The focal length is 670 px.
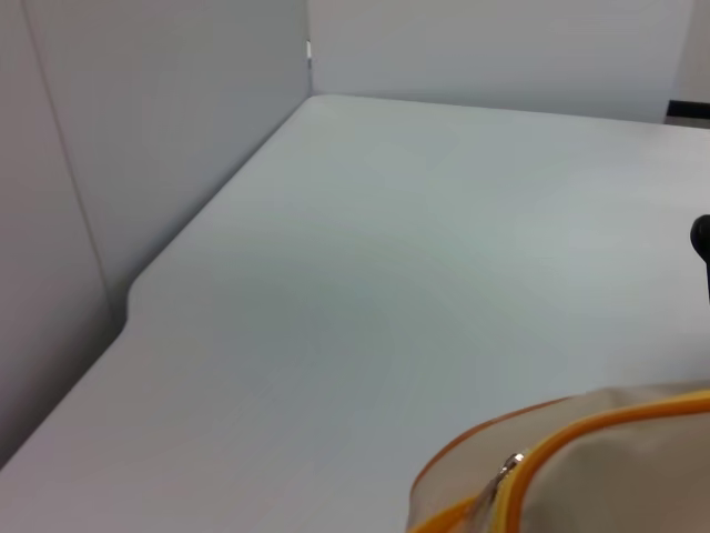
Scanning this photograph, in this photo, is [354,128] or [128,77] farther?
[354,128]

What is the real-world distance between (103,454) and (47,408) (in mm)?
94

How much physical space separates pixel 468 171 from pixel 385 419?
1.027 ft

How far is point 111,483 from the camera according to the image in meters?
0.368

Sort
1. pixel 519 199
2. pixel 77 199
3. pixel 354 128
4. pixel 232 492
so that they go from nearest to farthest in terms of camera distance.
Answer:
pixel 232 492 → pixel 77 199 → pixel 519 199 → pixel 354 128

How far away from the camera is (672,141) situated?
2.204 ft

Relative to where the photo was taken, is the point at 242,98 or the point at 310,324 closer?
the point at 310,324

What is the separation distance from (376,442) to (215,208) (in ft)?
0.972

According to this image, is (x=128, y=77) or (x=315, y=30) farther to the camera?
(x=315, y=30)

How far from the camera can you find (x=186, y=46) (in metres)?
0.552

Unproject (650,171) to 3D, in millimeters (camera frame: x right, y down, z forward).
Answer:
(278, -90, 625)

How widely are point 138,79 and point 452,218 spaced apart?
27.0cm

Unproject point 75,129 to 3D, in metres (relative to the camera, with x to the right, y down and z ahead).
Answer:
(-0.177, -0.092, 0.444)

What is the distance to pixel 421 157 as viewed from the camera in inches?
26.19

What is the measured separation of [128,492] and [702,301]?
0.392 meters

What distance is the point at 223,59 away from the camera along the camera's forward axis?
61.1cm

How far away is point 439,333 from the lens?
455mm

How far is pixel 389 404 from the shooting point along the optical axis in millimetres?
406

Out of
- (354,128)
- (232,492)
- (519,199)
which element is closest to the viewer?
(232,492)

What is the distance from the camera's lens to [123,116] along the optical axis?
1.605ft

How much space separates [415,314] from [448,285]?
42mm

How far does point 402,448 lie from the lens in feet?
1.246

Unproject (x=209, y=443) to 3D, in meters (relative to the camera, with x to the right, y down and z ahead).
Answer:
(-0.079, 0.099, 0.387)
